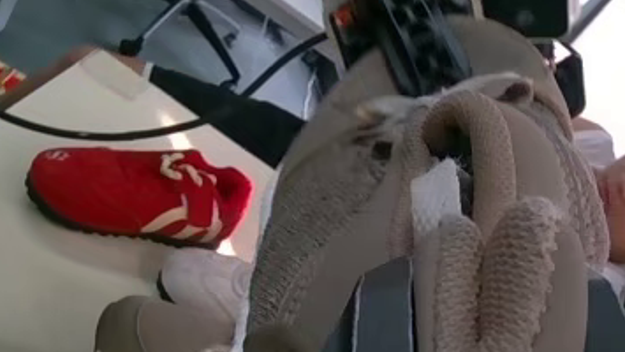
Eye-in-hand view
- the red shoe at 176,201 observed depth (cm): 52.0
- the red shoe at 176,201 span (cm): 16.2
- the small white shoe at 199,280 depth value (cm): 50.4
